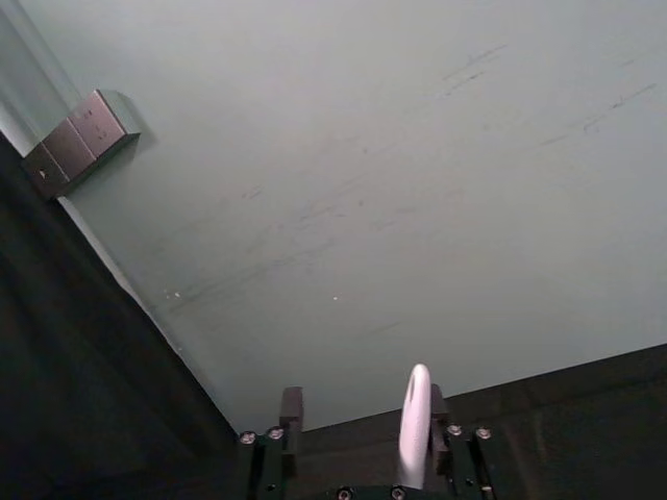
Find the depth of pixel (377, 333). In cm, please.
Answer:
75.6cm
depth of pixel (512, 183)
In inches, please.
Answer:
23.7in
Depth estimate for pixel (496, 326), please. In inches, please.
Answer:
27.1in
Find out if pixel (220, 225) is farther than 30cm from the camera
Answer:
yes
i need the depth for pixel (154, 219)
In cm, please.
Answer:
80.1cm
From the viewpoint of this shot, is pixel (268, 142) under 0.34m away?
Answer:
no
